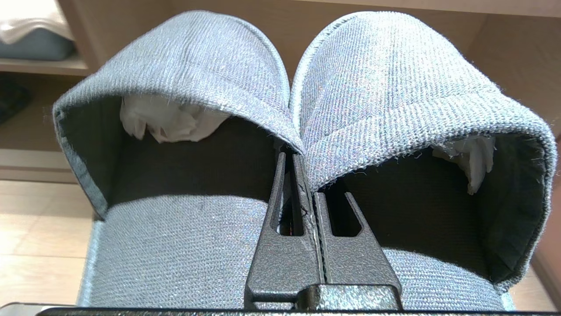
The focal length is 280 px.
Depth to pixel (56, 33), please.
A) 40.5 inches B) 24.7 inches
B
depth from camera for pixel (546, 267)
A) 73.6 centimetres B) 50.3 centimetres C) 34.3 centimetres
A
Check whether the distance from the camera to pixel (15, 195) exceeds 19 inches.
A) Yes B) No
A
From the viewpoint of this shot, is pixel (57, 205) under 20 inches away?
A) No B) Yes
A
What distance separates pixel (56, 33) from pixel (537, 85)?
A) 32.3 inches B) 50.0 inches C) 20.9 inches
B
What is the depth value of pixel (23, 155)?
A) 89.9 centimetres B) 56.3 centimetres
A
